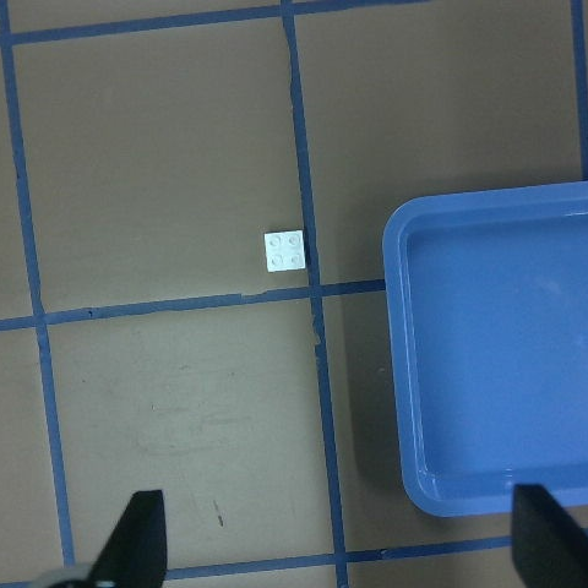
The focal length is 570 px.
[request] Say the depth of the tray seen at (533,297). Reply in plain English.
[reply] The camera is 48.9 cm from the tray.
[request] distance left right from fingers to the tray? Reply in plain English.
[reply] Best guess: 19.4 cm to the right.
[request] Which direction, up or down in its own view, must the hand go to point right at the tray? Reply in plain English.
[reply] Direction: up.
